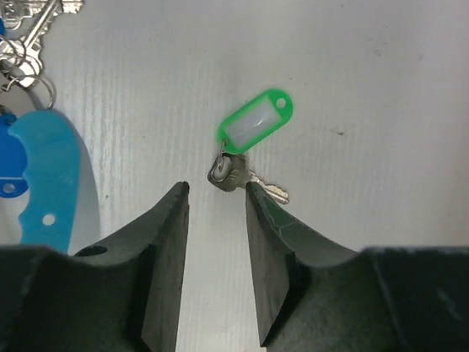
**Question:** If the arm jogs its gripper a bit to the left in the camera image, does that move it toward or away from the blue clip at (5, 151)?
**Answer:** toward

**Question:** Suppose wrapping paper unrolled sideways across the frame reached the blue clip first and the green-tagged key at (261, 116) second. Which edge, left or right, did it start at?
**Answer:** left

